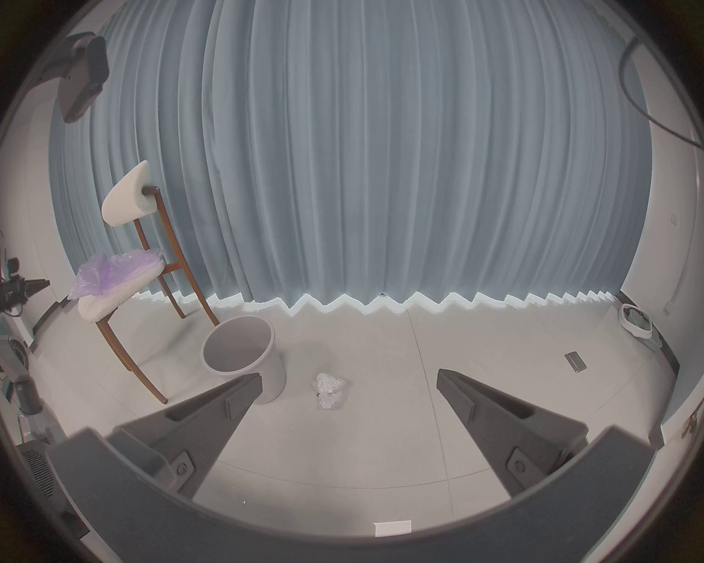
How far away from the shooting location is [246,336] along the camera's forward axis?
598mm

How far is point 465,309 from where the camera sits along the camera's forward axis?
2.769 ft

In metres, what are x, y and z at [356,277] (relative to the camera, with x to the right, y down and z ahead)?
(0.028, -0.021, 0.893)

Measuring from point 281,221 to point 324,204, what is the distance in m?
0.195

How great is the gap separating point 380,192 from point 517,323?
881 millimetres

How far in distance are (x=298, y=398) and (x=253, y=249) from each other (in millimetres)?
654

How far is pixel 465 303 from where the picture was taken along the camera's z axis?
0.879m

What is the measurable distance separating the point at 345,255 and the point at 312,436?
708 mm

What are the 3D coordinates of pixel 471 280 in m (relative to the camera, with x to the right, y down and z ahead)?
(0.607, -0.006, 0.860)

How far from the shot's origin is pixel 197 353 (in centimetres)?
67.2

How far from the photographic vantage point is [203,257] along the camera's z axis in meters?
0.799

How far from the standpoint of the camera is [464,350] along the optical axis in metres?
0.652

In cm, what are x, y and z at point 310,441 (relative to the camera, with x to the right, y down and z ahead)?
(-11.4, 44.6, 42.9)

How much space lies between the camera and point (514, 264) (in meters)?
0.764

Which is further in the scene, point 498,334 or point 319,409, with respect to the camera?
point 498,334

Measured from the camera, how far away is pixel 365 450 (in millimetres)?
409

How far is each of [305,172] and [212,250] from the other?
611 millimetres

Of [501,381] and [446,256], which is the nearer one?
[501,381]

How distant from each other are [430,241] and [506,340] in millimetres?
557

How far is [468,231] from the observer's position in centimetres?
70.2

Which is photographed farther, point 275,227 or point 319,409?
point 275,227
